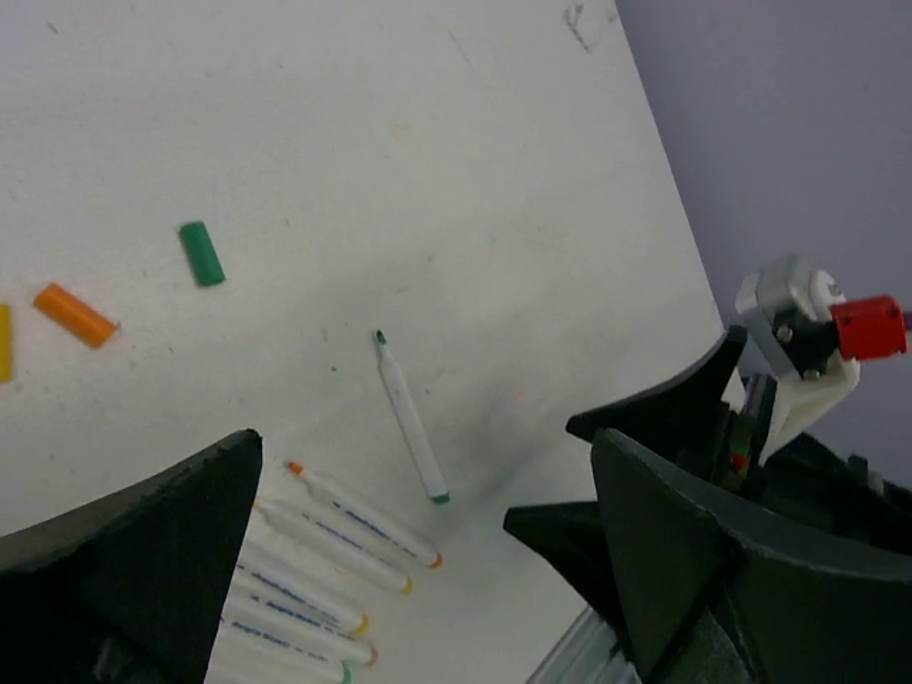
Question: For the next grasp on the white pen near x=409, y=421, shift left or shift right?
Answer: Left

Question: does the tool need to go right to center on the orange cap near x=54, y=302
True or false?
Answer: False

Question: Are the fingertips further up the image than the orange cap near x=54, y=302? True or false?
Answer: False

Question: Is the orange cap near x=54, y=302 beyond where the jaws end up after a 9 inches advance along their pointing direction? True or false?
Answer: False

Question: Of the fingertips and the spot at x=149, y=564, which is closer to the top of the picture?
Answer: The fingertips

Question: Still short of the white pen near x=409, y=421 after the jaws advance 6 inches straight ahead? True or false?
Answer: False

